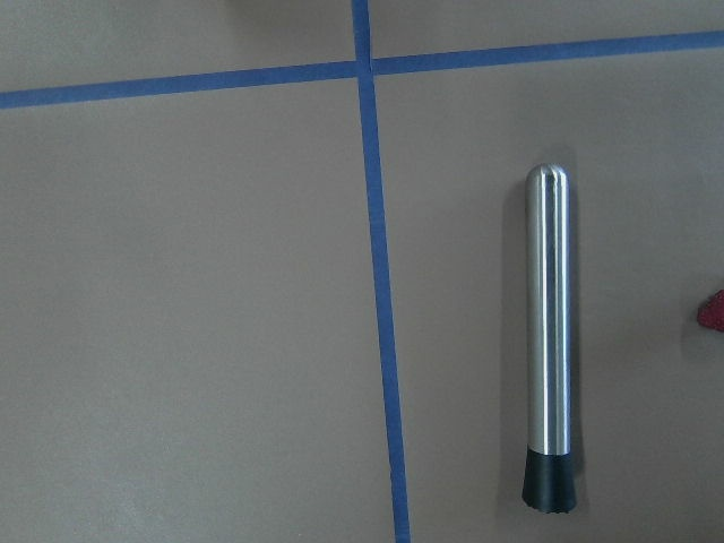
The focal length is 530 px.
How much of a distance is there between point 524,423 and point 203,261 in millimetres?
229

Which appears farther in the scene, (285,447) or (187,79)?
(285,447)

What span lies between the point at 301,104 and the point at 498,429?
0.784ft

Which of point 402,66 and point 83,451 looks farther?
point 83,451

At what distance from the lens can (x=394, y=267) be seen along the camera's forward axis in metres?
0.329

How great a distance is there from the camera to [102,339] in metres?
0.334

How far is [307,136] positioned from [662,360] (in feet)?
0.868

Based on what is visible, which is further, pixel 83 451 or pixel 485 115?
pixel 83 451

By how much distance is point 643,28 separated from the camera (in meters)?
0.315

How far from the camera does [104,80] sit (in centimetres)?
31.9

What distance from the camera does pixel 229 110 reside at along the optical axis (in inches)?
12.61

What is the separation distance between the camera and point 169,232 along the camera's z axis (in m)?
0.328

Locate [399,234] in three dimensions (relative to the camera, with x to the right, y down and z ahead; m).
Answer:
(0.023, -0.025, 0.327)

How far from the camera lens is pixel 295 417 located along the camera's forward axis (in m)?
0.339

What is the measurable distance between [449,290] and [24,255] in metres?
0.268

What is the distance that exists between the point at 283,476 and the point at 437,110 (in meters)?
0.252

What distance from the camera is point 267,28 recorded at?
31.6 centimetres

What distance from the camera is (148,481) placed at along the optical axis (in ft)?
1.126

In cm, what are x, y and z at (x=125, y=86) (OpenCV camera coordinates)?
(-14.4, -11.4, 31.9)

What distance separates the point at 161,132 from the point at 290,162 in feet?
0.264

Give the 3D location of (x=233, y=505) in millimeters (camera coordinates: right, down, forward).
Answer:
(-85, 151, 345)
